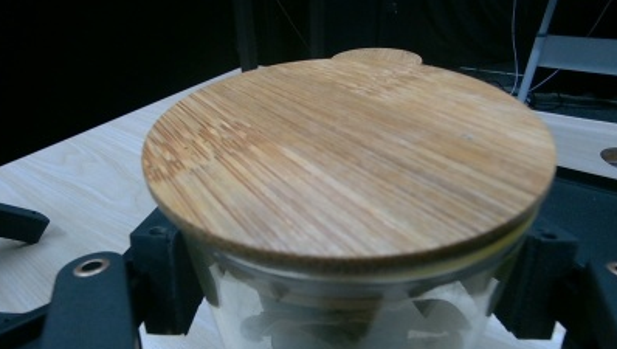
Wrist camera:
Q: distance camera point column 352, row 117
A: 7.6 cm
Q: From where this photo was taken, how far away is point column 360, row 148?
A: 6.6 cm
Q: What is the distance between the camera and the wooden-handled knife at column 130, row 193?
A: There isn't a wooden-handled knife in this view.
